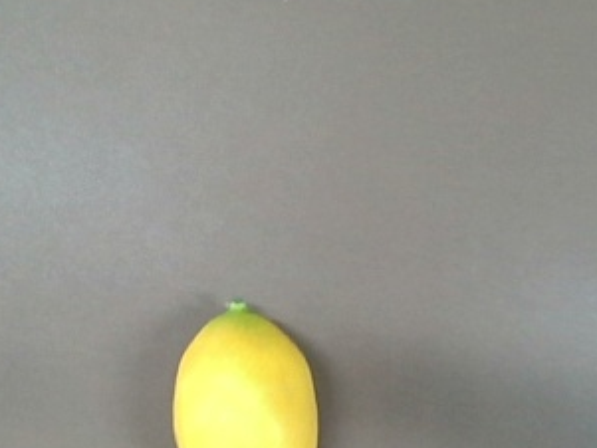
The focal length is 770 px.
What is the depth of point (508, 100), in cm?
37.2
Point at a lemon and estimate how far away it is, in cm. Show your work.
Pixel: (246, 415)
Edges: (173, 408), (316, 408)
Apparent size = 316 - 173 = 143 px
Physical size ≈ 6.0 cm
Depth = focal length · physical size / apparent size = 770 · 6.0 / 143 = 32.3 cm
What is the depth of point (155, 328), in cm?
37.2
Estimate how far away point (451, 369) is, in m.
0.38
